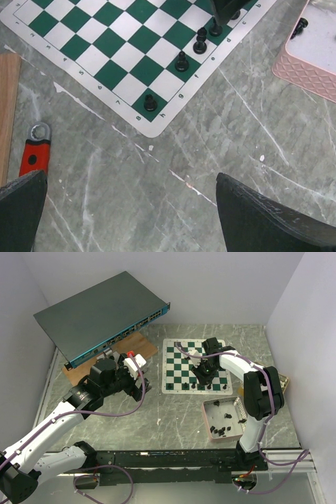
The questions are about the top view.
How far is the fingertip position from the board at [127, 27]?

35.4 centimetres

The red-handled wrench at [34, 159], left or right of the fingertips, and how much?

left by 13.9 centimetres

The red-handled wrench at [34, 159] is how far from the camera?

39.2 centimetres

